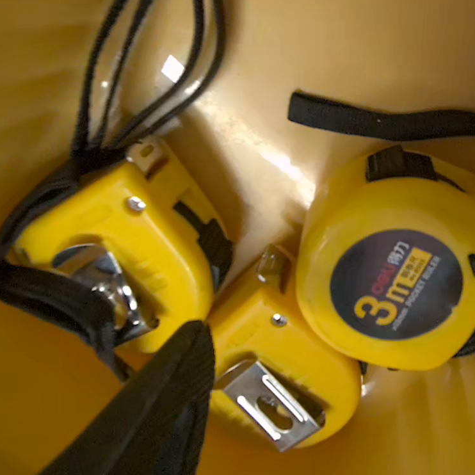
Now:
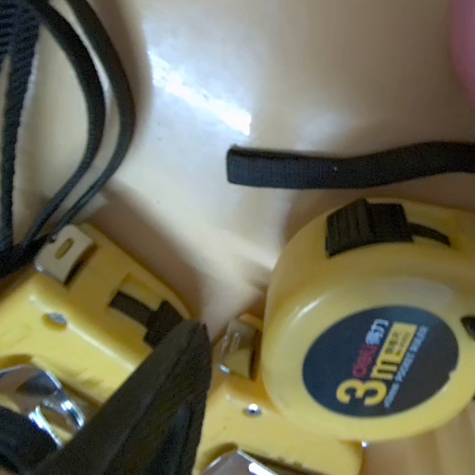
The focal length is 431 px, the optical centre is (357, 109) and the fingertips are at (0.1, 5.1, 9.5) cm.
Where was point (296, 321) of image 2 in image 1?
[331, 234]
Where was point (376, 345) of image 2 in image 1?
[395, 266]
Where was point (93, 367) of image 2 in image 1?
[152, 257]
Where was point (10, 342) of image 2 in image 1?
[90, 221]
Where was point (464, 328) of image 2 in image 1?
[470, 265]
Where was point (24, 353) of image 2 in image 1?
[98, 234]
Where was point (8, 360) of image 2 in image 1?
[83, 239]
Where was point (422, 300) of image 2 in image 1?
[439, 231]
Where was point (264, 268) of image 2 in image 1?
[300, 206]
